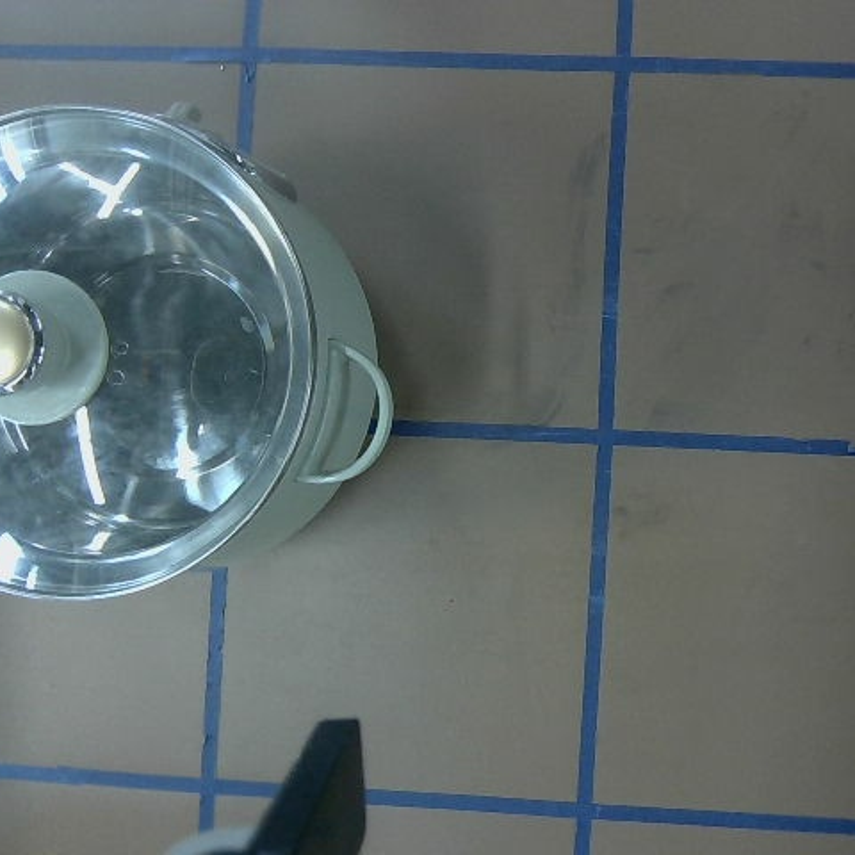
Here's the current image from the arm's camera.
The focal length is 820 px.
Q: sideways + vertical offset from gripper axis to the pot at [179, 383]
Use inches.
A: The gripper should go 8.4 in to the left and 2.2 in up.
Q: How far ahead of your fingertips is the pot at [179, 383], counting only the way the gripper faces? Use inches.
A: Approximately 11.6 in.
